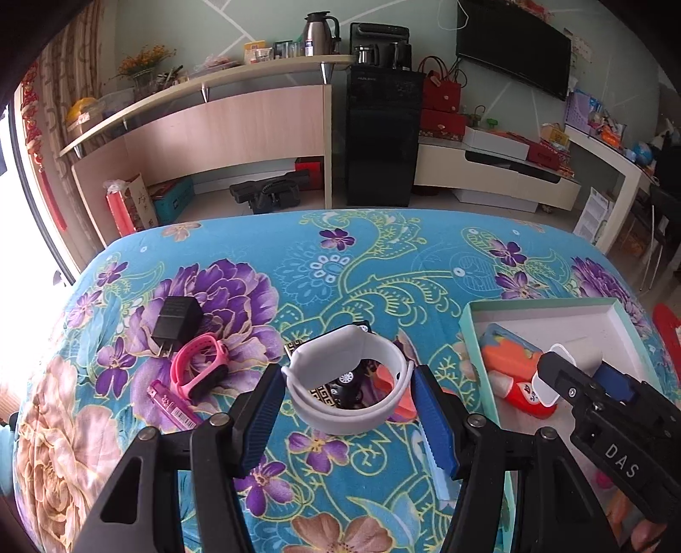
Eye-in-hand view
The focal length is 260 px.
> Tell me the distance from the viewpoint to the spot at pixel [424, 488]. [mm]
146 millimetres
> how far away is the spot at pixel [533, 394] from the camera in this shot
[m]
0.167 metres
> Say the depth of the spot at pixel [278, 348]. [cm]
22.7 centimetres
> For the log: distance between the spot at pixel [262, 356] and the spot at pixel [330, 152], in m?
0.831 metres
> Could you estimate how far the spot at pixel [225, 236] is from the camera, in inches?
13.5 inches
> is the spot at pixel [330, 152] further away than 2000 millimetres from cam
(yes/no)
no
